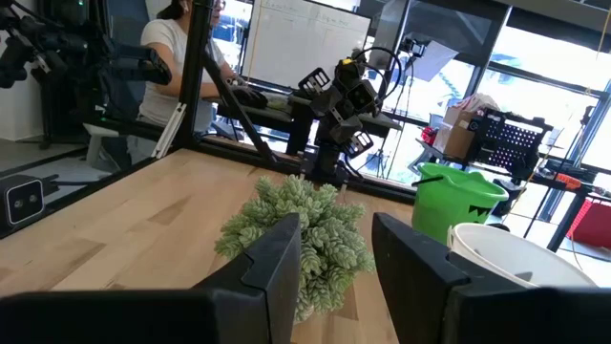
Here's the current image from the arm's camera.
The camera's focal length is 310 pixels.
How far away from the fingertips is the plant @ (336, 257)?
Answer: 6.8 inches from the fingertips.
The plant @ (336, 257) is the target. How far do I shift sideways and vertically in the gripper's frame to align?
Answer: Move 0.5 inches right and 4.3 inches down.
